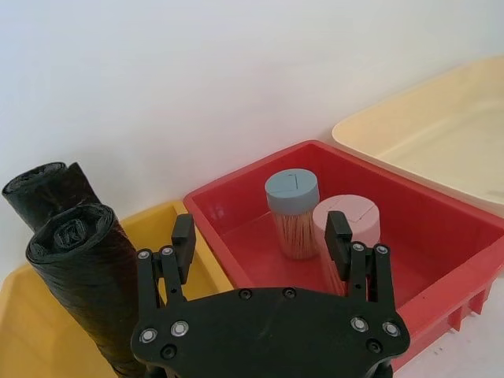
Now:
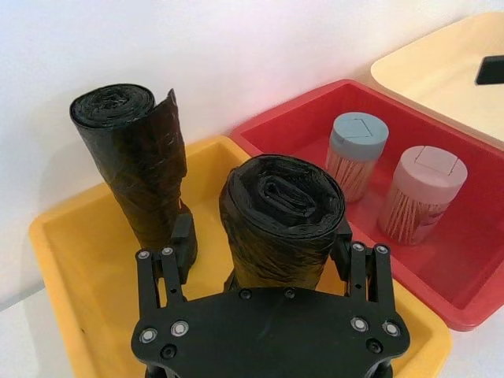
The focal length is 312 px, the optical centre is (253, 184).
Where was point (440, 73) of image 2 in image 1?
[440, 123]
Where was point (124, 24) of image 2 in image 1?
[74, 121]
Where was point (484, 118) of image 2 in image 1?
[485, 163]
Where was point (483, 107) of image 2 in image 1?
[485, 151]
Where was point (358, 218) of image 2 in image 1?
[307, 275]
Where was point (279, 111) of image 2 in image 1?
[235, 175]
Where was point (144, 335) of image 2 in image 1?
on the gripper
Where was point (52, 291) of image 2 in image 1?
out of view
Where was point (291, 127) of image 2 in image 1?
[252, 188]
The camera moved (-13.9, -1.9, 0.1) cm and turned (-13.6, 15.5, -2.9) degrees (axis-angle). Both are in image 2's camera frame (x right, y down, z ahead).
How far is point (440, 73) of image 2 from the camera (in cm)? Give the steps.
In image 1: (440, 123)
Lens distortion: small
With the camera's turn undone = (440, 123) rotated by (13.6, -15.5, 2.9) degrees = (352, 60)
Shift in x = 352 - 440 = -88 px
Pixels from centre = 352 - 253 = 99 px
Depth = (focal length * move right - pixels from centre * move ahead) / shift = (312 * (-13.9) - 99 * 0.1) / (-88) = (-4336.8 - 9.9) / (-88) = -4346.7 / (-88) = 49.4 cm
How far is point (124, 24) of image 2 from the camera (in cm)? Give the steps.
In image 1: (74, 121)
Lens distortion: small
With the camera's turn undone = (74, 121) rotated by (13.6, -15.5, 2.9) degrees = (-84, -5)
Shift in x = -84 - 124 = -208 px
Pixels from centre = -84 - 253 = -337 px
Depth = (focal length * move right - pixels from centre * move ahead) / shift = (312 * (-13.9) - (-337) * 0.1) / (-208) = (-4336.8 - (-33.7)) / (-208) = -4303.1 / (-208) = 20.7 cm
